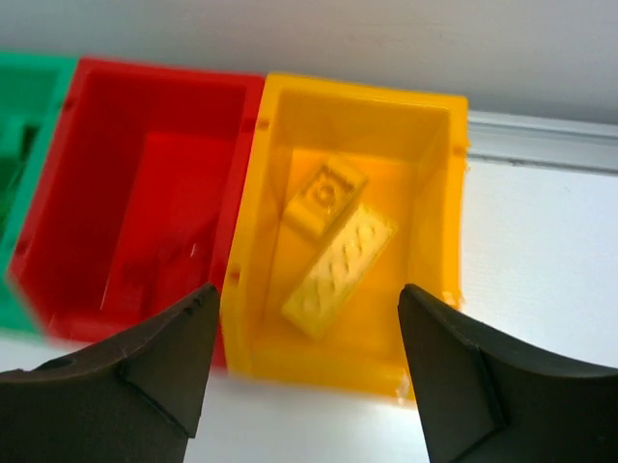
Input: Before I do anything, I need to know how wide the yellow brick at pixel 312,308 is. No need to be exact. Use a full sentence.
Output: The width across the yellow brick at pixel 312,308 works out to 31 mm.
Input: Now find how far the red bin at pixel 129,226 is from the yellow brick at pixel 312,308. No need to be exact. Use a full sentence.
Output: The segment joining the yellow brick at pixel 312,308 and the red bin at pixel 129,226 has a length of 153 mm.
